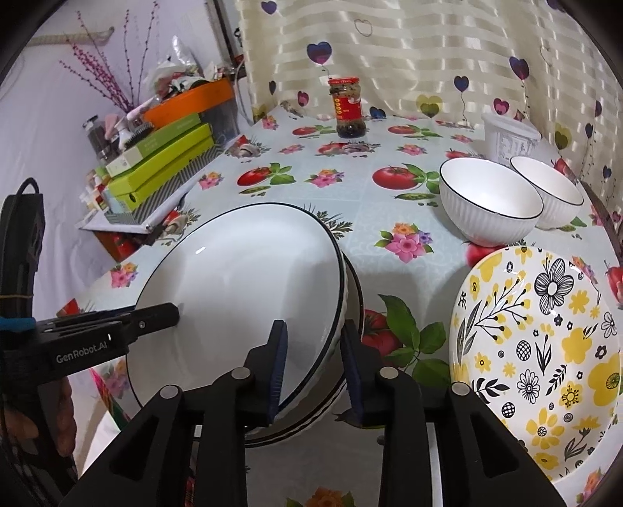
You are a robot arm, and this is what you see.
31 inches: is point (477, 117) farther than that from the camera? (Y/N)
N
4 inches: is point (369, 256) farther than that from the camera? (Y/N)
Y
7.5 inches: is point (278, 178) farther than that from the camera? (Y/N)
Y
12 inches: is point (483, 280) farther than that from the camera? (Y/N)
N
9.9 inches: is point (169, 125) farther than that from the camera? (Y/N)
Y
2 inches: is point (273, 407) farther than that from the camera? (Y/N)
Y
